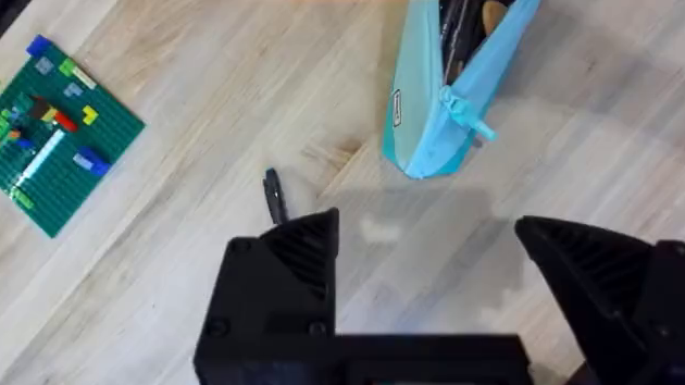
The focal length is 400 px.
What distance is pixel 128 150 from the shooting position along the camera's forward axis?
0.431m

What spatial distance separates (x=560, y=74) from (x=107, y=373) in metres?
0.550

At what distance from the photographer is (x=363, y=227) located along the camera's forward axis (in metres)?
0.395

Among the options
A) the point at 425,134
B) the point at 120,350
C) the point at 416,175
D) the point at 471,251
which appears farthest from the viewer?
the point at 120,350

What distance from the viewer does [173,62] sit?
0.435 m

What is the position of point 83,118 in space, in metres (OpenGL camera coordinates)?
(-0.288, 0.083, -0.438)

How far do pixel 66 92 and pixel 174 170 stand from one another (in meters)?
0.158

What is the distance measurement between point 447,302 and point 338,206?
14.1 centimetres

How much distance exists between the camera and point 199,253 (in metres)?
0.411

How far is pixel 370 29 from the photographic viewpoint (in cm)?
41.3

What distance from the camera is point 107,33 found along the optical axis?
44.8cm

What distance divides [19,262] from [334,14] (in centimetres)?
43.8

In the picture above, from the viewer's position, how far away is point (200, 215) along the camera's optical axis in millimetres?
415

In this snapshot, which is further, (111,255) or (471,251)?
(111,255)

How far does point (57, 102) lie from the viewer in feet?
1.456

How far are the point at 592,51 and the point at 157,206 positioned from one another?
1.526ft

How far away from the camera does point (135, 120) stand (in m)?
0.432

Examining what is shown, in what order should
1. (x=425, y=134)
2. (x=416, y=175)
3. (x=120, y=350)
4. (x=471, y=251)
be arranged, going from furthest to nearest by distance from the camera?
(x=120, y=350)
(x=471, y=251)
(x=416, y=175)
(x=425, y=134)

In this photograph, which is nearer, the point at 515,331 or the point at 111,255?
the point at 515,331

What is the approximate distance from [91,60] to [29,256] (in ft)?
0.749

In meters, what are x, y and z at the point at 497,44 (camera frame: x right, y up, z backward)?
(0.121, 0.115, -0.311)

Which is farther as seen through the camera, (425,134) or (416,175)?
(416,175)

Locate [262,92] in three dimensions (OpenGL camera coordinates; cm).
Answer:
(-8.4, 10.5, -42.0)
